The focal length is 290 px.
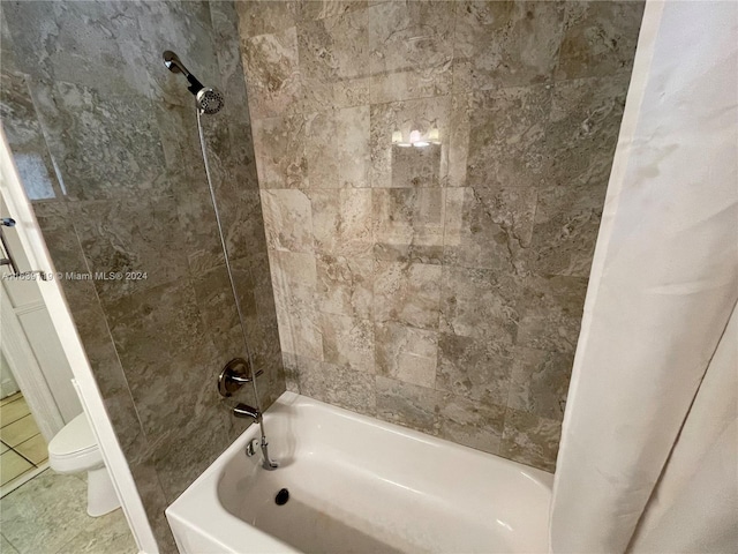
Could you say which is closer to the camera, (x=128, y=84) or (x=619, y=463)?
(x=619, y=463)

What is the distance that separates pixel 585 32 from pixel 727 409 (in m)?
0.91

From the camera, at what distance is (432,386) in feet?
4.17

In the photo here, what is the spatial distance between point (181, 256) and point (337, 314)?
0.65 meters

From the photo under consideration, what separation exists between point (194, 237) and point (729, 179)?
126 cm

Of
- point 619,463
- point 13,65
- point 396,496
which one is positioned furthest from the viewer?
point 396,496

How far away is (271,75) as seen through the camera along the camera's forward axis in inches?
45.9

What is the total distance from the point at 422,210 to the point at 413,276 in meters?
0.26

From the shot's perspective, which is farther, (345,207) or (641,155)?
(345,207)

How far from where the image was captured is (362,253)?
122cm

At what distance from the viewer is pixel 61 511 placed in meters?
1.45

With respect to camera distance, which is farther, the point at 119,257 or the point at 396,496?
the point at 396,496

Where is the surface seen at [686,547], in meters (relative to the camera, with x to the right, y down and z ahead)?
(0.43, 0.37, 0.40)

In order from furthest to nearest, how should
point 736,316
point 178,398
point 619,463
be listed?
point 178,398, point 619,463, point 736,316

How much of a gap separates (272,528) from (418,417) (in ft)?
2.61

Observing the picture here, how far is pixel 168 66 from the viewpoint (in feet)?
2.99

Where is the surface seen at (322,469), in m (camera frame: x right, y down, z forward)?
(-0.24, 0.99, 1.51)

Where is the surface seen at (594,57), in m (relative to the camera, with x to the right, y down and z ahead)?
(0.60, -0.59, 0.79)

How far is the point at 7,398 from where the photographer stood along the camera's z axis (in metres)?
2.24

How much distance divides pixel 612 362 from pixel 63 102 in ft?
4.20

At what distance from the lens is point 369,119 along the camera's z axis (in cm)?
106

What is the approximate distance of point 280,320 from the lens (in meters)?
1.51

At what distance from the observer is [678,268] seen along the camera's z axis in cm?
38
